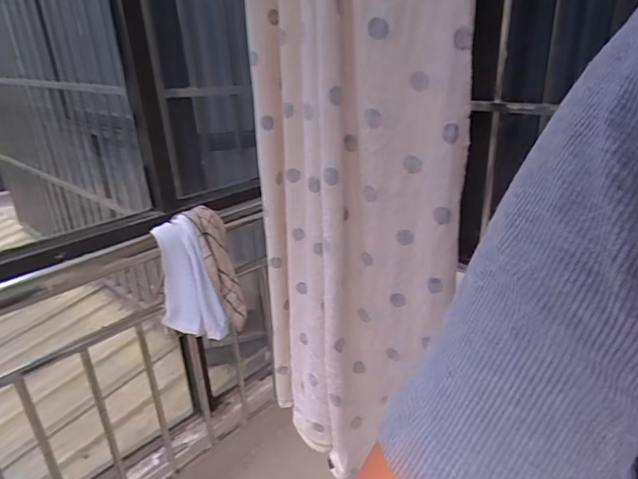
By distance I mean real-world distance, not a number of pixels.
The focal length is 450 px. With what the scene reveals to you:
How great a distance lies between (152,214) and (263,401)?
745 millimetres

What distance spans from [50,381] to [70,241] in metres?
1.257

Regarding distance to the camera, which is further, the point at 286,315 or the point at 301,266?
the point at 286,315

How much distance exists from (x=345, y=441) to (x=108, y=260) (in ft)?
2.416

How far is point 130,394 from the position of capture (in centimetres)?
188.4

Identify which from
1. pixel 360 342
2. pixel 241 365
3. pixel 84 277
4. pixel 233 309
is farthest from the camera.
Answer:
pixel 241 365

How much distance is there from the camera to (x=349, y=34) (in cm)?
39.8

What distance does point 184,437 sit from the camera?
4.628 ft

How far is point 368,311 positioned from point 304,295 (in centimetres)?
10.6

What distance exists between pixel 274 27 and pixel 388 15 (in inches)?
7.02

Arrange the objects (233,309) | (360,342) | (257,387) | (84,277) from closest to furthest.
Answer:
(360,342)
(84,277)
(233,309)
(257,387)

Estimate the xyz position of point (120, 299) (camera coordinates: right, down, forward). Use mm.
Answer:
(-1089, 329, 2532)

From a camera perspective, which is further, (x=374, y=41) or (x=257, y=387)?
(x=257, y=387)

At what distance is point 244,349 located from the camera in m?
1.978

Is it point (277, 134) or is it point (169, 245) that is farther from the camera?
point (169, 245)

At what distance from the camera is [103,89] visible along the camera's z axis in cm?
185.5

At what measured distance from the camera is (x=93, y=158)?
2.577m

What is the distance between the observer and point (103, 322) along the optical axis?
8.370ft

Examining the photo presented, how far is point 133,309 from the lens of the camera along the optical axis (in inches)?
100.41

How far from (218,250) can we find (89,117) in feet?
5.268

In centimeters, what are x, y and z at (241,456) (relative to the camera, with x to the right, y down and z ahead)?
(-26.0, 73.9, 155.3)

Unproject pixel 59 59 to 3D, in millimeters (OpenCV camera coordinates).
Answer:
(-1314, -913, 2349)

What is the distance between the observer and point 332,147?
0.409 meters
